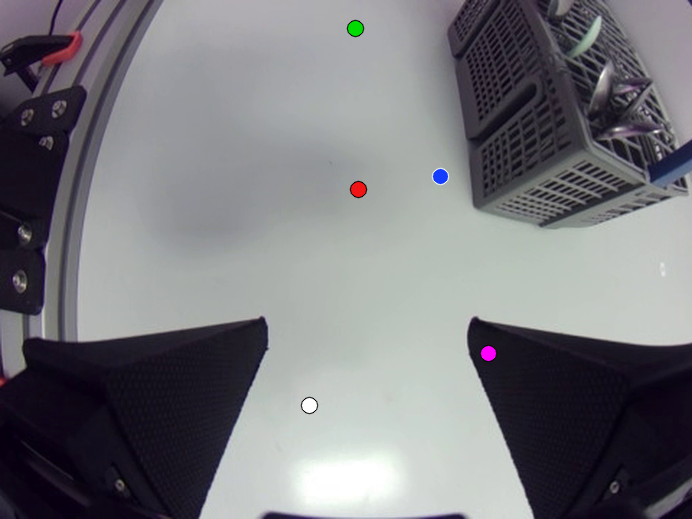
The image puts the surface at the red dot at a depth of 22.0 cm.
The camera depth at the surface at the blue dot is 23.3 cm.
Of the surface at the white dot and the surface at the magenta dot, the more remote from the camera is the surface at the white dot.
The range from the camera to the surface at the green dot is 24.8 cm.
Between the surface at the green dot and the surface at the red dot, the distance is 16.7 cm.
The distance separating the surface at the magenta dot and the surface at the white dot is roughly 13.3 cm.
